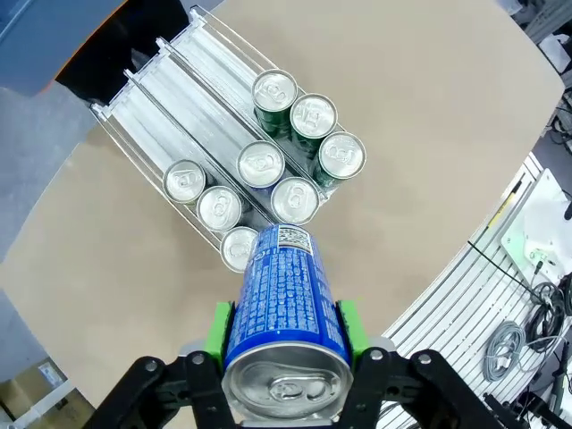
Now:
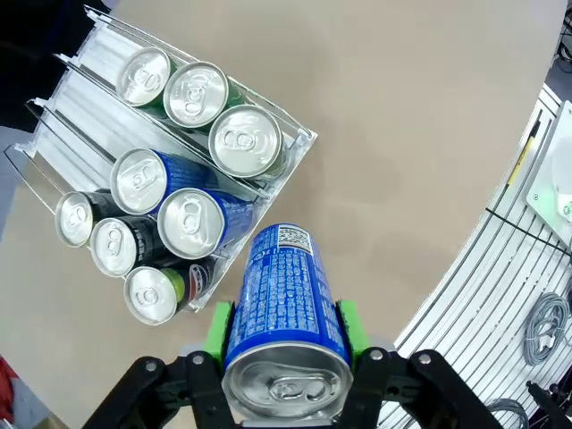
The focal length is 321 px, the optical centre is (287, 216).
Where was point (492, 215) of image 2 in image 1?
[472, 248]
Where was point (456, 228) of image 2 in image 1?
[448, 248]
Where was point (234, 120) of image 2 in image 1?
[338, 140]
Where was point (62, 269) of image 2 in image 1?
[114, 226]
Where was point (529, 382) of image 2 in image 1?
[486, 394]
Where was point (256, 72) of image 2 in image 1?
hidden
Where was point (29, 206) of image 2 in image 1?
[91, 163]
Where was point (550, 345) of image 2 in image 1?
[506, 366]
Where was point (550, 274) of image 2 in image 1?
[512, 305]
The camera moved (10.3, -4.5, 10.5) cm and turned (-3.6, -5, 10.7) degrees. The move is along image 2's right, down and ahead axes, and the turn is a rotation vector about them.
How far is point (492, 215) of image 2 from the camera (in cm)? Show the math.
Match in image 1: (472, 248)
Lens distortion: too large to triangulate
Depth by eye ≈ 47.3 cm
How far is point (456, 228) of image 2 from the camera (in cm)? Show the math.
Match in image 1: (448, 248)
Lens distortion: too large to triangulate
Depth by eye ≈ 35.0 cm
